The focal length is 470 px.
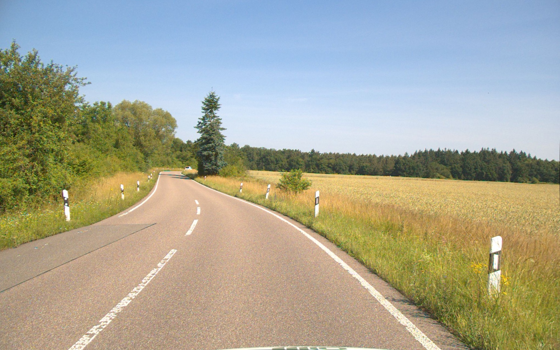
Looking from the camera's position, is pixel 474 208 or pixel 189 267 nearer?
pixel 189 267

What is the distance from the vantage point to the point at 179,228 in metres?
13.3

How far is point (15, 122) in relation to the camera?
1767cm

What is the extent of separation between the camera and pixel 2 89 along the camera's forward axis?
755 inches

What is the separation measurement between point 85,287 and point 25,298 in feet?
2.59

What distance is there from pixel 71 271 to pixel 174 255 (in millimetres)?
1941

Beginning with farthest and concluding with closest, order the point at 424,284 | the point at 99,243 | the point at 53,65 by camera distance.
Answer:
the point at 53,65, the point at 99,243, the point at 424,284

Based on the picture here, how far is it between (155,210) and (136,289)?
13970mm

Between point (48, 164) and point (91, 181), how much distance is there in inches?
621

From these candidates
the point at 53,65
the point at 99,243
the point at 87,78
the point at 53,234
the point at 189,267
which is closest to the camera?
the point at 189,267

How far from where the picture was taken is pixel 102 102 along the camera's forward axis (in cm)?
7401

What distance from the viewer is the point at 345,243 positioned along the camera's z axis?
988cm

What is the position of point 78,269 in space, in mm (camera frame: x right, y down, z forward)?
(-3394, 1527, 7774)

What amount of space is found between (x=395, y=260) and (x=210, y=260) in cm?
324

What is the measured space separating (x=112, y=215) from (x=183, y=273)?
11.1 metres

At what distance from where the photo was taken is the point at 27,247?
10376 millimetres

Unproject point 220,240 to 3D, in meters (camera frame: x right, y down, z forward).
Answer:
(-1.48, 1.50, 10.84)

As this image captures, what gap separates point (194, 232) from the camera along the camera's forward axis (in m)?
12.4

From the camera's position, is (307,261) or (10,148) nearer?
(307,261)

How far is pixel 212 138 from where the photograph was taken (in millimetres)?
77504

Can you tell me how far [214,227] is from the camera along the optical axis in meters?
13.6

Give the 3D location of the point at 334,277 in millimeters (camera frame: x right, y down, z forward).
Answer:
(746, 1490, 6964)

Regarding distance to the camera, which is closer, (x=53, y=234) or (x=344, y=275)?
(x=344, y=275)
